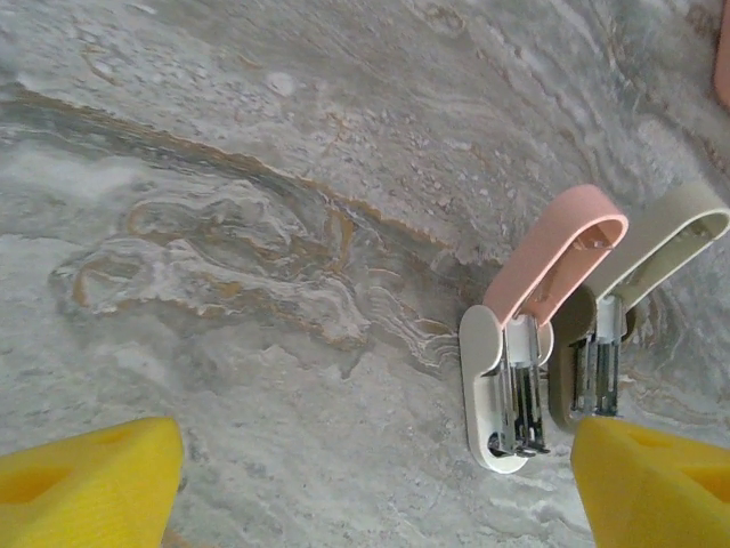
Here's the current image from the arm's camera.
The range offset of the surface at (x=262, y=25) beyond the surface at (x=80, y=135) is 3.2cm.
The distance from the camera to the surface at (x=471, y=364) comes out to 17.6cm.
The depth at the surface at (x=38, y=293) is 13.4cm.
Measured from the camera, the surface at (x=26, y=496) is 7.1cm away.
